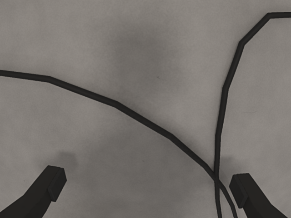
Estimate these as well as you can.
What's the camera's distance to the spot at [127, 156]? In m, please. approx. 0.119 meters
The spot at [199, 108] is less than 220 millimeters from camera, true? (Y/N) Y
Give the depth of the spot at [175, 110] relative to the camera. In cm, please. approx. 10.7 centimeters
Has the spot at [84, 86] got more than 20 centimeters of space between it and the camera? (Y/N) N
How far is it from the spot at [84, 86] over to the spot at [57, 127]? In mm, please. approx. 33 millimeters
